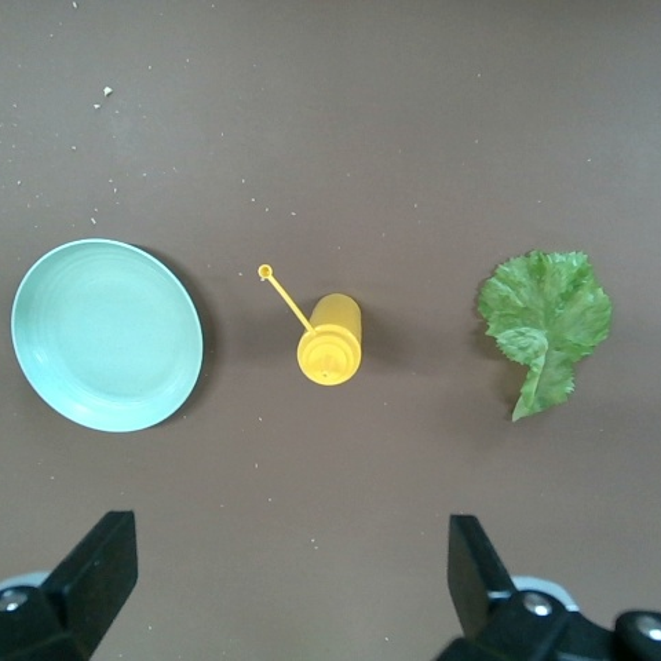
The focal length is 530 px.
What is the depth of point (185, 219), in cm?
52.2
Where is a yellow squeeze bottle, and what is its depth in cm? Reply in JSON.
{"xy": [331, 354], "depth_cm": 38.7}
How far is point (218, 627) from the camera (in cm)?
63.0
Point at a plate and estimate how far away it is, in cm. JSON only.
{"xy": [106, 336], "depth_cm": 55.0}
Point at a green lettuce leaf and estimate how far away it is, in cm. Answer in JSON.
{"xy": [544, 306], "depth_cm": 50.6}
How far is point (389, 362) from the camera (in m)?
0.540
